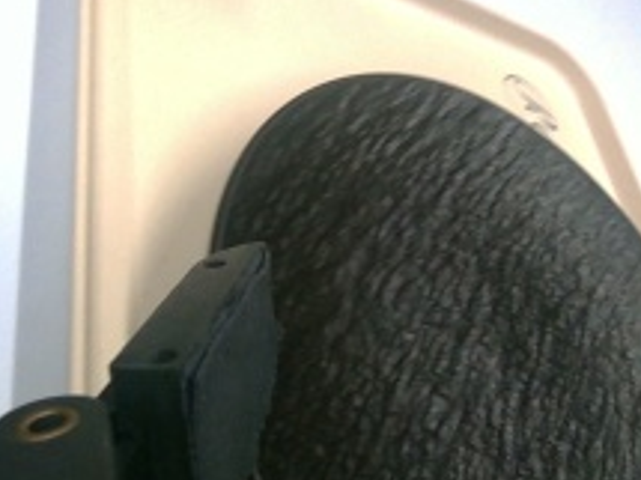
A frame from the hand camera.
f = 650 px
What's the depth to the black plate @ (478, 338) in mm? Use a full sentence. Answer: The black plate @ (478, 338) is at a depth of 205 millimetres.
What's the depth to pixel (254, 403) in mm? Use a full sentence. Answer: Pixel (254, 403) is at a depth of 89 millimetres.
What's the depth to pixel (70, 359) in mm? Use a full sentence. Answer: Pixel (70, 359) is at a depth of 153 millimetres.
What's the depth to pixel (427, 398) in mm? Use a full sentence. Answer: Pixel (427, 398) is at a depth of 183 millimetres.
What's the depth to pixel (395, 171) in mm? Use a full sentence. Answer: Pixel (395, 171) is at a depth of 217 millimetres.
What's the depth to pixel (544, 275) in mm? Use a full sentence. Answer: Pixel (544, 275) is at a depth of 237 millimetres.
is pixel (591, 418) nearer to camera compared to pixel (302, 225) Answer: No
